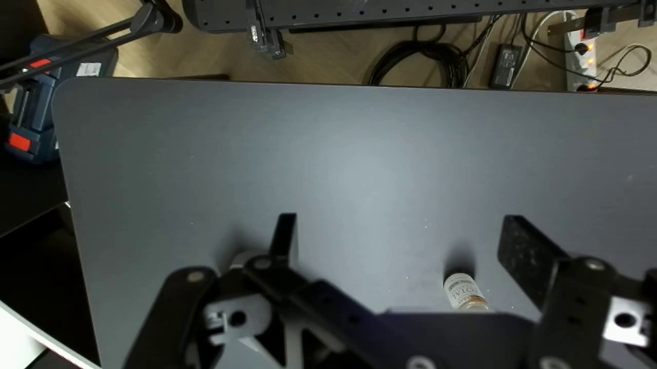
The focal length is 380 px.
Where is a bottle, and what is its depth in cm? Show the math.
Position in the image: (461, 291)
Opposite edges: (450, 302), (479, 288)
Apparent size = sqrt((479 - 450)^2 + (302 - 288)^2) = 32 px
Real size ≈ 4.9 cm
Distance from the camera = focal length * real size / apparent size = 380 * 4.9 / 32 = 58.2 cm
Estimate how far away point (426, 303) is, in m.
0.65
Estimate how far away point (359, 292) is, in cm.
64.3
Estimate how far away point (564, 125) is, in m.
0.54
